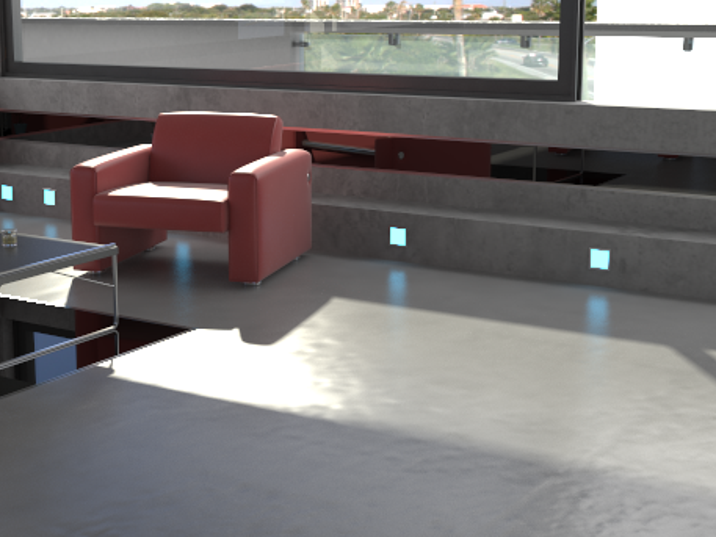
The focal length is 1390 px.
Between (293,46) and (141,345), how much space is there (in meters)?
3.37

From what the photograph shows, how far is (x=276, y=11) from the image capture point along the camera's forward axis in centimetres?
939

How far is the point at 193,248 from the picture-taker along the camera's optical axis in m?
8.93

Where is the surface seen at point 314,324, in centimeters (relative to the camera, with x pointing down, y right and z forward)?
(28, -22, 704)

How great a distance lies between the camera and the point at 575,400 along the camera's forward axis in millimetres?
5886

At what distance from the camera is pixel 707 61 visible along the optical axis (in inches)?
406

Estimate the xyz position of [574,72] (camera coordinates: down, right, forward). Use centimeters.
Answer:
(-115, 126, 834)

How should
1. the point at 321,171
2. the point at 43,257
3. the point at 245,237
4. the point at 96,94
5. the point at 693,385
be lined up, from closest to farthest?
the point at 693,385 → the point at 43,257 → the point at 245,237 → the point at 321,171 → the point at 96,94

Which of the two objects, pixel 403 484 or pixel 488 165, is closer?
pixel 403 484

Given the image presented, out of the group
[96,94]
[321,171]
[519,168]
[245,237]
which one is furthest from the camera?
[96,94]

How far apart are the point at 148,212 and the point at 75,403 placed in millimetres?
2224

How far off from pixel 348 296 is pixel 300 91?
207cm

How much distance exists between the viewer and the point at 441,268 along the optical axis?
8.38 metres

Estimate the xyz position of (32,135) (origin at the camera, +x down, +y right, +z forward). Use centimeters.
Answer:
(-102, -250, 1047)

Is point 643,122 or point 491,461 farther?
point 643,122

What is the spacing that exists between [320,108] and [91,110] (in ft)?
6.52

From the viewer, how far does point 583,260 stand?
7.99 meters

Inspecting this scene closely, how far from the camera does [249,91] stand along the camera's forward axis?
9.38 meters

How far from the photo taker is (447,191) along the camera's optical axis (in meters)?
8.77

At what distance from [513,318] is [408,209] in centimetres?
163

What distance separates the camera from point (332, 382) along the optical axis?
19.9ft

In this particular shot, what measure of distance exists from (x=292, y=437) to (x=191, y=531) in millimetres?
970

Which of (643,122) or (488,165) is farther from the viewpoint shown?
(488,165)
